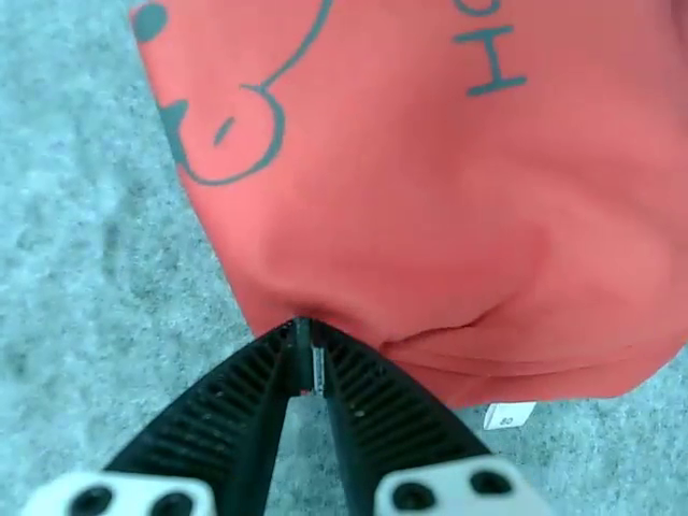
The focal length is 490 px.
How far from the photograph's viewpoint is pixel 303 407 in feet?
0.52

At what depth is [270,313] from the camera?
0.475 ft

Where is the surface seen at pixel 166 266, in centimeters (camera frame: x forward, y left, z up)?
(14.8, 5.0, -0.4)

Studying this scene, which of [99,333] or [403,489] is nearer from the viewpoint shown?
[403,489]

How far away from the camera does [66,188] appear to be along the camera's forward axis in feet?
0.46

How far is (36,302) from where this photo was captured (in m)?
0.14

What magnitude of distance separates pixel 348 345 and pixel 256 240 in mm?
42

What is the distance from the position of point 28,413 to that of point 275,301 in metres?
0.08

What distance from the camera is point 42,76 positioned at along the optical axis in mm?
137

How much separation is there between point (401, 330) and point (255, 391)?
0.171ft

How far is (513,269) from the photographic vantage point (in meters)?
0.14

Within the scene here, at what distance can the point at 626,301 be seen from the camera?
0.14 metres

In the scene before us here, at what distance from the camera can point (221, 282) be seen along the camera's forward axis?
15.1cm

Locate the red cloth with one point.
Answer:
[430,214]

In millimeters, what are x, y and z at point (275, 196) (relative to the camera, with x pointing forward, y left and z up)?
(139, 16, 16)
